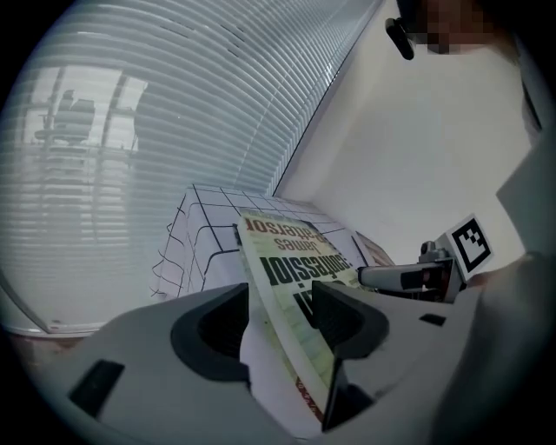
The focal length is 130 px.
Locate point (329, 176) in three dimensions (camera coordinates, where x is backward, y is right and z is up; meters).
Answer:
(-0.629, 0.259, 0.235)

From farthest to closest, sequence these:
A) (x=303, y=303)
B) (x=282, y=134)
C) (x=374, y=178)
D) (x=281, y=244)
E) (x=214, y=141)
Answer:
(x=374, y=178)
(x=282, y=134)
(x=214, y=141)
(x=281, y=244)
(x=303, y=303)

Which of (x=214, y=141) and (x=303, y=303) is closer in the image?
(x=303, y=303)

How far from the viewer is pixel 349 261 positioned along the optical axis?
0.301 meters

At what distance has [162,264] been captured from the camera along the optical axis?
270 mm

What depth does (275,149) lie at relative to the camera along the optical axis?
1.322 feet

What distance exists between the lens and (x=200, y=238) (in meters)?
0.160

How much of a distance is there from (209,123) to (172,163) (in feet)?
0.405

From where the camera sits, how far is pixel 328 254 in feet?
0.484

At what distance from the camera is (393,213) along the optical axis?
459 millimetres

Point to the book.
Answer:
(287, 262)

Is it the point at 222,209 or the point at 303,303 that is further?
the point at 222,209

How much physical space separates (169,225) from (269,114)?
1.312ft

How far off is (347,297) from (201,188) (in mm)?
316

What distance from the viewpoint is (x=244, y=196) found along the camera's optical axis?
1.105ft

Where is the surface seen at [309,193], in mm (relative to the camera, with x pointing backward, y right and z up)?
(-631, 151, 141)

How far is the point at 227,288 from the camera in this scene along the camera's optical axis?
0.251ft

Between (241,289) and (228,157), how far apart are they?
34.4 centimetres
